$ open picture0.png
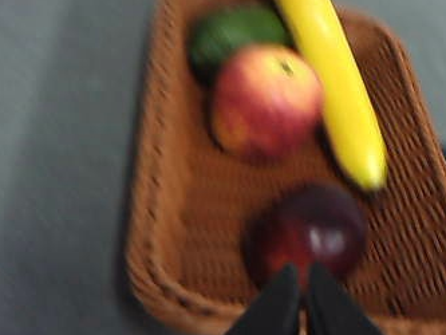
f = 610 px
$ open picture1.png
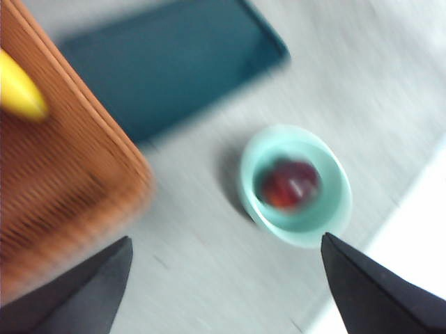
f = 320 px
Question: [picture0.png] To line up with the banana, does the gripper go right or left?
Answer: Right

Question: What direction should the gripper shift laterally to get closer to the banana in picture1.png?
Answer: Left

